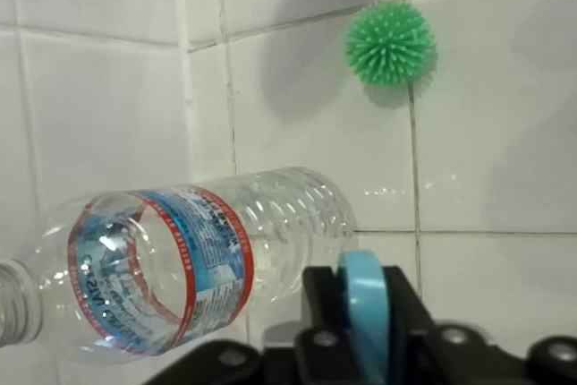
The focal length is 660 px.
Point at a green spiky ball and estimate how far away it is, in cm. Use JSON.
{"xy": [389, 43], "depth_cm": 28.9}
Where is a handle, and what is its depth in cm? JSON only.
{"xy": [369, 311], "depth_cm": 14.9}
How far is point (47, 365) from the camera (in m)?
0.328
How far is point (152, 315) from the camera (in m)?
0.231
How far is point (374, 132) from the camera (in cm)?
33.1
